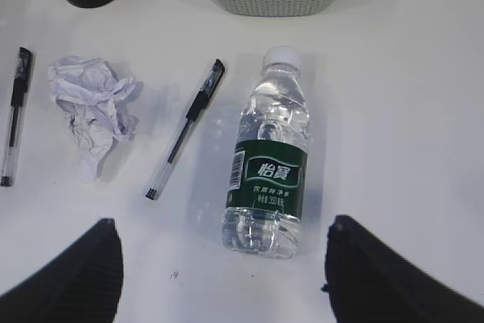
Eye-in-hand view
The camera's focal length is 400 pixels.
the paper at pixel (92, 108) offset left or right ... 4 inches left.
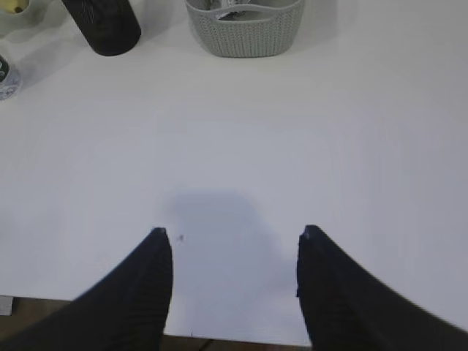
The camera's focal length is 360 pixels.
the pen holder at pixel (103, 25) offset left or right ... 6 inches left.
